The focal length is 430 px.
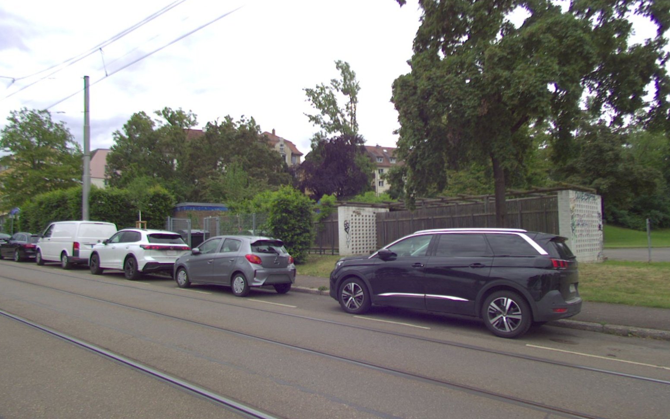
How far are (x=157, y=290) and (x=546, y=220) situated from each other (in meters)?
13.1

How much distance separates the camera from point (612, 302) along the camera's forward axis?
854 cm

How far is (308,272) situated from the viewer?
1480 centimetres

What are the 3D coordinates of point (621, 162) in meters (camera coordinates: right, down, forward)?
(20.94, -3.31, 31.67)

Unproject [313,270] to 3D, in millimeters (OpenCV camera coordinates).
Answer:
(-791, 2101, 15312)

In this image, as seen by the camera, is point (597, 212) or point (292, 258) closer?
point (292, 258)

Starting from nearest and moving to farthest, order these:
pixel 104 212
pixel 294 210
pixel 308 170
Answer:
1. pixel 294 210
2. pixel 104 212
3. pixel 308 170

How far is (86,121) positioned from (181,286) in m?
18.7

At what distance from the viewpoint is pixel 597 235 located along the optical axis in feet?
54.8

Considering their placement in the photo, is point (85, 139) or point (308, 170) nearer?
point (85, 139)

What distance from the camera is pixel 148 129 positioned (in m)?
63.4

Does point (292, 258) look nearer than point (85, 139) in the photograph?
Yes

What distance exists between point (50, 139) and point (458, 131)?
40.6 m

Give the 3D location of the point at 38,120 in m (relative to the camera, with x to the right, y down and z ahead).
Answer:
(-26.65, -7.78, 38.50)

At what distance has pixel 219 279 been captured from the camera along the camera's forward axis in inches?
425

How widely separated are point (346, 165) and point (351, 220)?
46415 mm

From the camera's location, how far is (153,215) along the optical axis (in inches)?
1079

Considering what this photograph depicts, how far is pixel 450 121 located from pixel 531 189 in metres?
7.94

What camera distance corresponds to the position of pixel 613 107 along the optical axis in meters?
11.8

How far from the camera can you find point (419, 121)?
384 inches

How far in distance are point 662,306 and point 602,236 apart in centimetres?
1008

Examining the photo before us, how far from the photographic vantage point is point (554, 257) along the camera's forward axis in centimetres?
639

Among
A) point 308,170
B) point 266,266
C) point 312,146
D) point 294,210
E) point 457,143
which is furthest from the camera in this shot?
point 312,146
